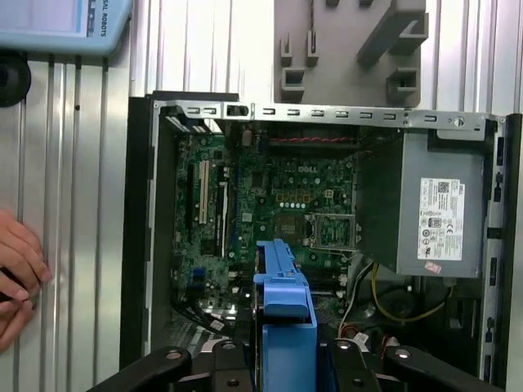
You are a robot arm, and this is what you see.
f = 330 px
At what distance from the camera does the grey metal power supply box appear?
30.8 centimetres.
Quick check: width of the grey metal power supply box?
15.0 centimetres.
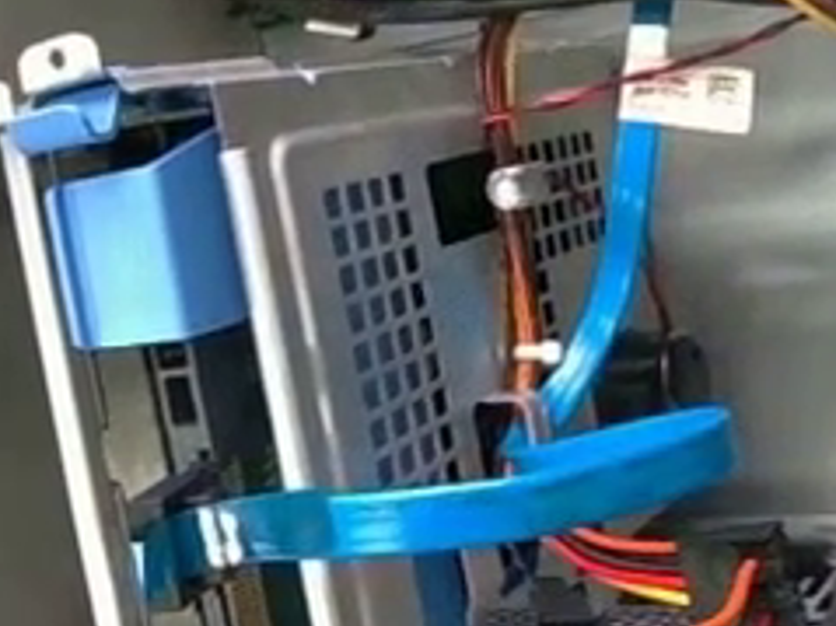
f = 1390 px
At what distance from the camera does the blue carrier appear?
20.8 centimetres.
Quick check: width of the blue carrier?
2.7 centimetres.
